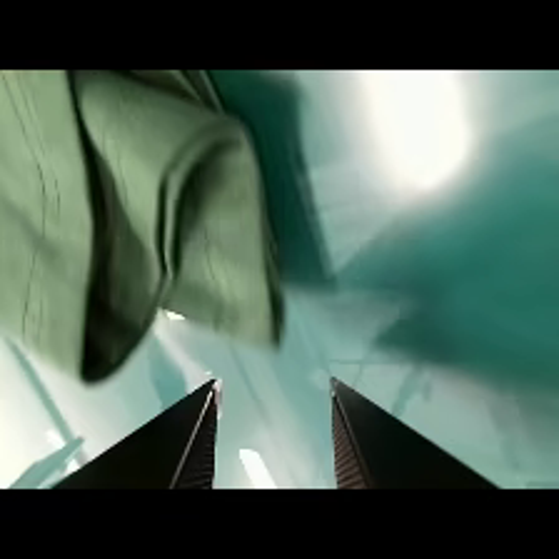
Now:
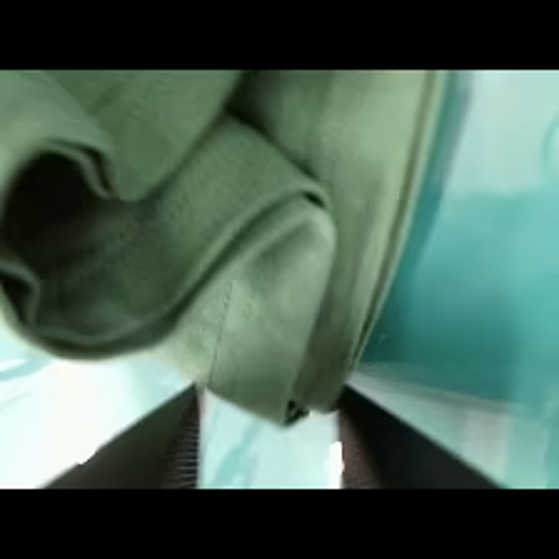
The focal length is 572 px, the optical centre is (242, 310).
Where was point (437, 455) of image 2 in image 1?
on the gripper
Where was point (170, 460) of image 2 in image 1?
on the gripper
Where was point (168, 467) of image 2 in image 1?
on the gripper
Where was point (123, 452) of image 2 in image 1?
on the gripper
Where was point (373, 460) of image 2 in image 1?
on the gripper
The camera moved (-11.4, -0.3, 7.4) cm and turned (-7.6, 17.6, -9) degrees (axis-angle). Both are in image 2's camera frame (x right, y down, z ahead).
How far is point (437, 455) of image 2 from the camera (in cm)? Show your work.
In image 1: it moves with the camera, so can't triangulate
Depth by eye ≈ 13.9 cm
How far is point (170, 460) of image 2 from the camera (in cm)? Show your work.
In image 1: it moves with the camera, so can't triangulate
Depth by eye ≈ 15.0 cm
